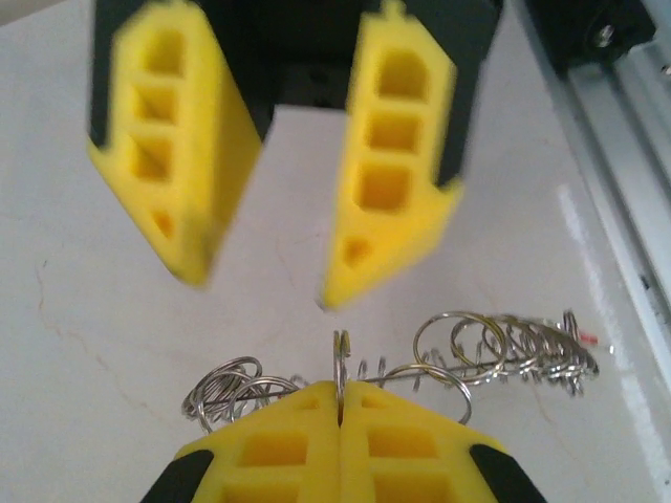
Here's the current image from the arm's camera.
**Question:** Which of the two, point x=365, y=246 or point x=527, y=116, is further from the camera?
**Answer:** point x=527, y=116

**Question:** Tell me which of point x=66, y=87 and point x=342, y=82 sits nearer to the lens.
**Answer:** point x=342, y=82

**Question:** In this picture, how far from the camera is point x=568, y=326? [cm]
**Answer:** 25.0 cm

